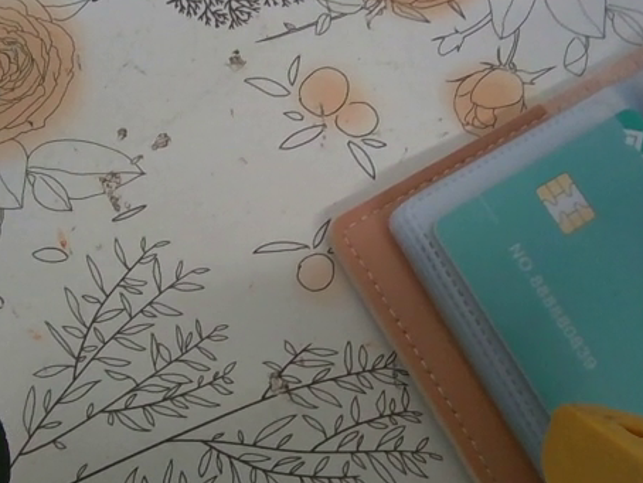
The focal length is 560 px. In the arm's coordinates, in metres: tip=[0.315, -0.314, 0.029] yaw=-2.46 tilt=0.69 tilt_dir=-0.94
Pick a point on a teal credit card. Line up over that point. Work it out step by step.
Teal credit card: pixel (579, 269)
Where the gripper would land: (269, 424)
Offset right in the picture ≈ 0.062 m
Offset up in the picture ≈ 0.029 m
Picture right, in the arm's axes = (cos(yaw), sin(yaw)) = (cos(-2.46), sin(-2.46)) = (-0.777, -0.630)
Picture up, in the arm's axes = (-sin(yaw), cos(yaw)) = (0.630, -0.777)
Move = offset right * picture right + offset up * picture up = 0.062 * (-0.777, -0.630) + 0.029 * (0.630, -0.777) = (-0.030, -0.062) m
Goal = tip + move = (0.315, -0.314) + (-0.030, -0.062) = (0.285, -0.376) m
Length of the move = sqrt((-0.030)^2 + (-0.062)^2) = 0.069 m
Lined up before moving (within 0.02 m)? 0.069 >= 0.02, so no
